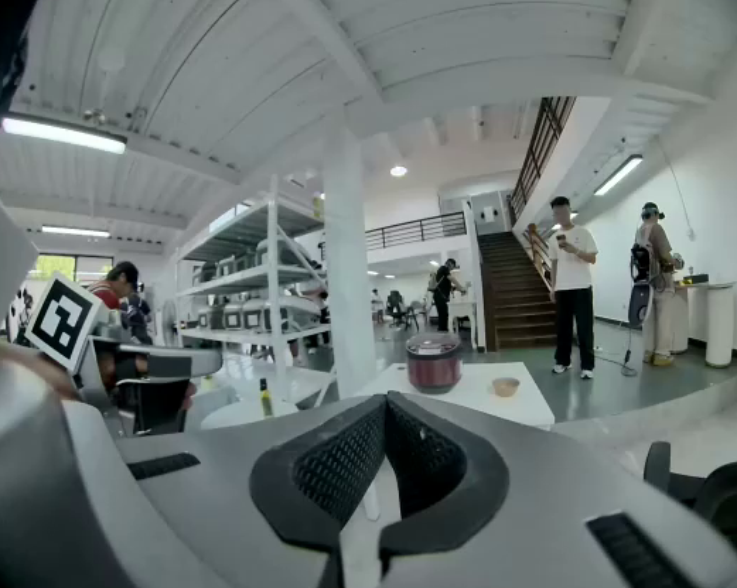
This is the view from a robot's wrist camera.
### From this vantage point, how far off is point (563, 355)? No need to be exact.
about 167 centimeters

### Seen from the camera, which is farther off, the rice cooker @ (433, 362) or point (432, 102)? (Use 'skip' if it's out of view.)
point (432, 102)

### If I'm looking through this camera, how far away is point (565, 154)? No need to be exact.
about 182 centimeters

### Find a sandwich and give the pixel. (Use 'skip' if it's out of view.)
skip

